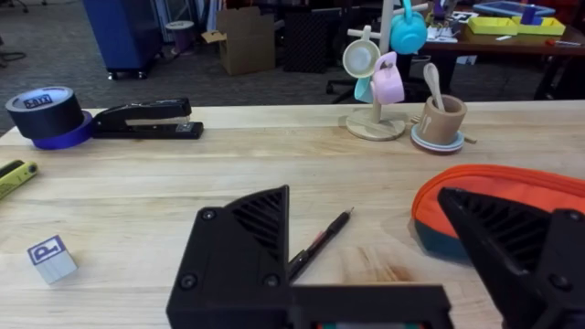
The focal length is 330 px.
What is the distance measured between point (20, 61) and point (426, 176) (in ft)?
14.792

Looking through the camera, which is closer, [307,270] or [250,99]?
[307,270]

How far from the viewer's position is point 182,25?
3.750 m

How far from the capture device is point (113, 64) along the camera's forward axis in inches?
118.30

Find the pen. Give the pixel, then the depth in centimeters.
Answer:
(320,245), 36.7 centimeters

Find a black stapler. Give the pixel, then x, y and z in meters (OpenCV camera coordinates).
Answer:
(147, 119), at (-0.236, -0.079, 0.552)

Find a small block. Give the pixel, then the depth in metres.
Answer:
(50, 258), 0.330 metres

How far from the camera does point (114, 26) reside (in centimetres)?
279.0

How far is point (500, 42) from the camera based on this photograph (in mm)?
1317

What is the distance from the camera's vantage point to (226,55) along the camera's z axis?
124.00 inches

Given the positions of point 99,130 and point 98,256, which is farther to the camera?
point 99,130

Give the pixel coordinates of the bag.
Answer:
[498,192]

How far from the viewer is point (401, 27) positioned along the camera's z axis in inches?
18.91

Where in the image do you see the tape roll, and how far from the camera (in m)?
(46, 113), 0.509 m

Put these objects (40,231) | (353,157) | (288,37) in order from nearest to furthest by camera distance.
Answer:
(40,231) → (353,157) → (288,37)

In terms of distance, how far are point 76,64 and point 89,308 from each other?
397.4 cm

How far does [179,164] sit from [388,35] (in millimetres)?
366

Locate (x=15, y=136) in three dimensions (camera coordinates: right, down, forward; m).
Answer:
(-0.475, -0.054, 0.576)

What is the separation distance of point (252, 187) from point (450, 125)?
305mm

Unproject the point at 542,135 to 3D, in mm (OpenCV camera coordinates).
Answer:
(423, -54, 557)

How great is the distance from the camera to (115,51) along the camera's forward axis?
2.929 m

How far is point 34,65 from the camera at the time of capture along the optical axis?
136.92 inches
